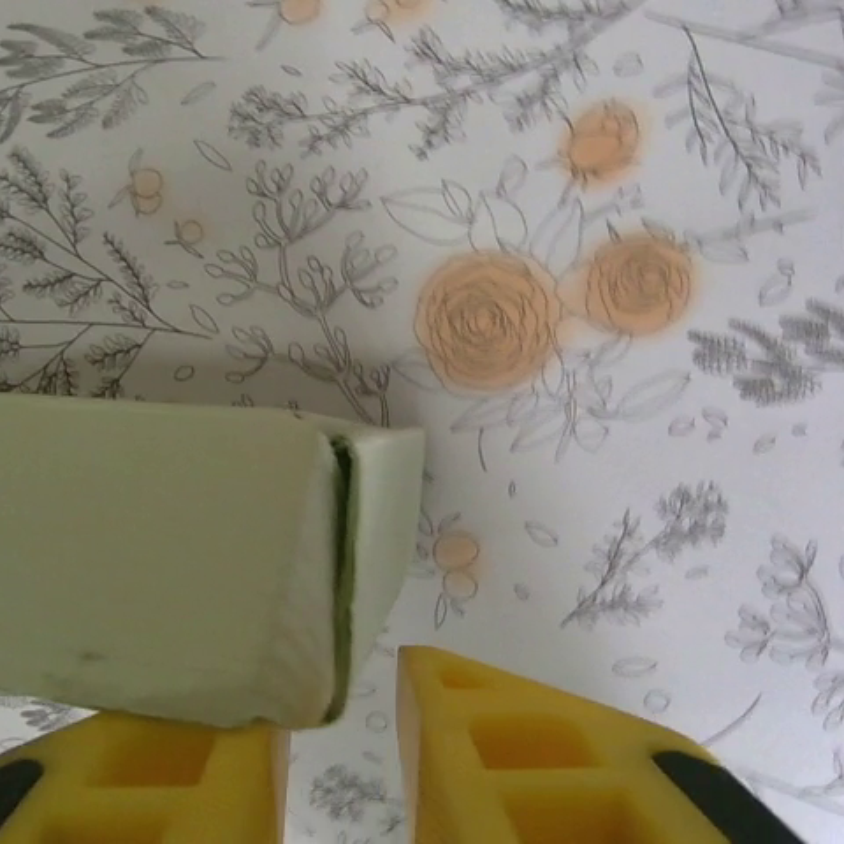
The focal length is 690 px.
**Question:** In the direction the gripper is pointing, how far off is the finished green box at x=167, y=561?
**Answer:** Close to 0.9 centimeters.

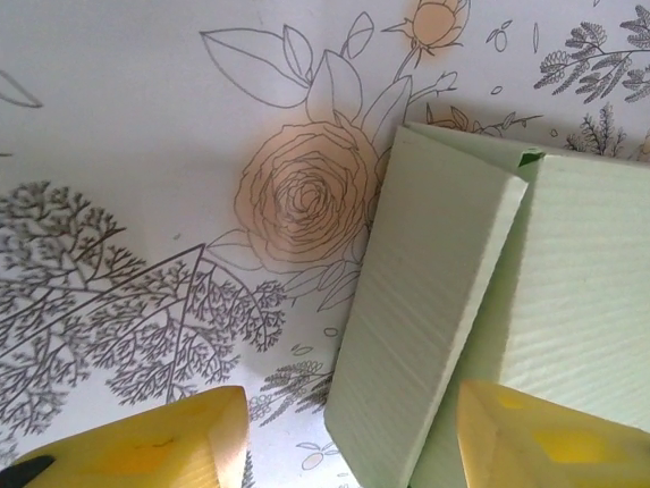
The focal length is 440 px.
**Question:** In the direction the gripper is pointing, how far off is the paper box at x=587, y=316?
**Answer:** Close to 2.7 centimeters.

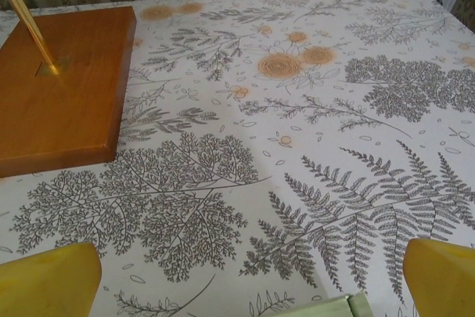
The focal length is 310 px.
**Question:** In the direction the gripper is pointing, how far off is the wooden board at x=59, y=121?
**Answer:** Close to 13.8 centimeters.

